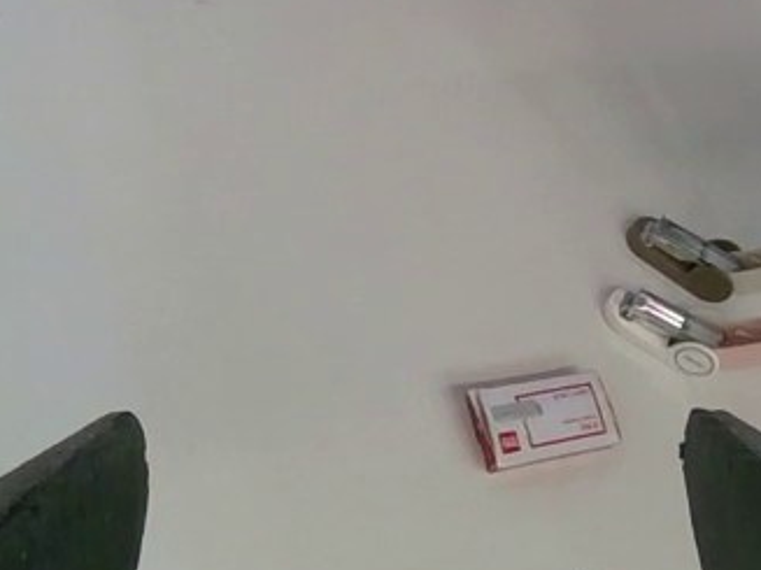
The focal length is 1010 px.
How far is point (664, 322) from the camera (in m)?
0.527
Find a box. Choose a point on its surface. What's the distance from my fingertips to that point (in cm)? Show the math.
Where the fingertips would meet: pixel (415, 433), depth ≈ 14.9 cm
Box: pixel (541, 422), depth ≈ 47.6 cm
Forward = object depth - fingertip depth = 47.6 - 14.9 = 32.7 cm
Right of the fingertips ≈ 5.5 cm
Down from the fingertips ≈ 3.3 cm
Total distance = sqrt(forward^2 + right^2 + down^2) = sqrt(32.7^2 + 5.5^2 + 3.3^2) = 33.3 cm
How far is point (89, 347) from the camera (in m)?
0.431
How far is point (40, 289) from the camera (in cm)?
43.7
